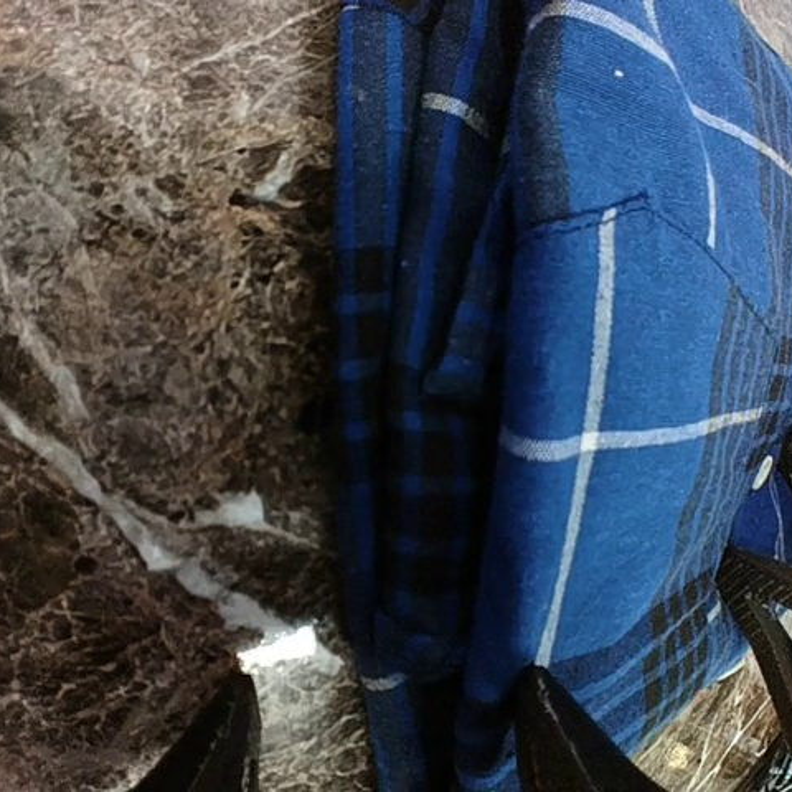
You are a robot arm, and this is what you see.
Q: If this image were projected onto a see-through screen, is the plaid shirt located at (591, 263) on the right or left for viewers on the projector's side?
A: Right.
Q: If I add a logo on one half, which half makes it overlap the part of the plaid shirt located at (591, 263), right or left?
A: Right.
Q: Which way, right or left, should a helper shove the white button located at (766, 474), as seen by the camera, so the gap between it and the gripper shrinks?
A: Left.
